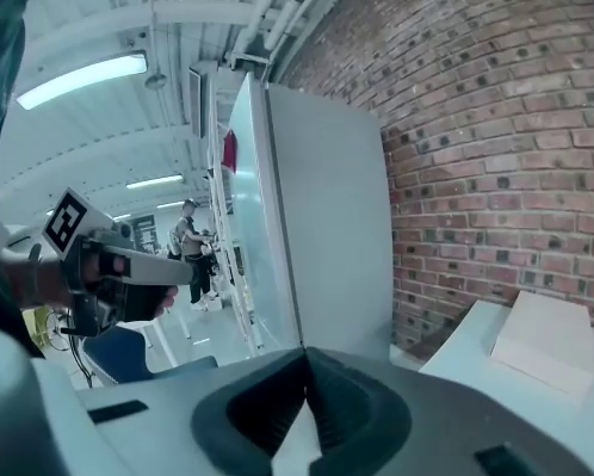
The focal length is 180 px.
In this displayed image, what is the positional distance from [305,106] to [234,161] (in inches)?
12.73

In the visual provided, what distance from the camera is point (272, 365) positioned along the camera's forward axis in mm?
80

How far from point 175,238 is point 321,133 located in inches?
111.44

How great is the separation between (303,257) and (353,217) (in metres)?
0.245

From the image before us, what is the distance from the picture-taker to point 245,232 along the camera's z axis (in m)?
0.731

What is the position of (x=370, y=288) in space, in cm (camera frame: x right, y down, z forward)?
(30.0, 20.0, 68.3)

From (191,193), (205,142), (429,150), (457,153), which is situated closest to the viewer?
(457,153)

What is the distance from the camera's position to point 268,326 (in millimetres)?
676

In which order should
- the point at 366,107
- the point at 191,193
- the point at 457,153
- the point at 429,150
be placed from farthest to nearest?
1. the point at 191,193
2. the point at 366,107
3. the point at 429,150
4. the point at 457,153

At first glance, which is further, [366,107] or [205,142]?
[205,142]

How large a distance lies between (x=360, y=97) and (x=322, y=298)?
1026mm

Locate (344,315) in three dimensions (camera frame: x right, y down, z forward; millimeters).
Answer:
(175, 285, 615)

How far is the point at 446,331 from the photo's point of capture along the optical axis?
575mm

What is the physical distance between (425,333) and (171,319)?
319.8 cm

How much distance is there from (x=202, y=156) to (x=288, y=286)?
4130 mm

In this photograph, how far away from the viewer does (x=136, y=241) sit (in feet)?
11.710

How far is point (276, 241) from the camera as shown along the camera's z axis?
488 mm

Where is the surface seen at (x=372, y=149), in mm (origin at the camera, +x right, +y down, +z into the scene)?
(305, -369, 685)

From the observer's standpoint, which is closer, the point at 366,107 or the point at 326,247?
the point at 326,247

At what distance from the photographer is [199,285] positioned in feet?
8.903

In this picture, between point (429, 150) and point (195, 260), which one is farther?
point (195, 260)

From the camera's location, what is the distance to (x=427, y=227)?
0.652 metres

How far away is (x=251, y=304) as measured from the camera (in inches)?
40.86
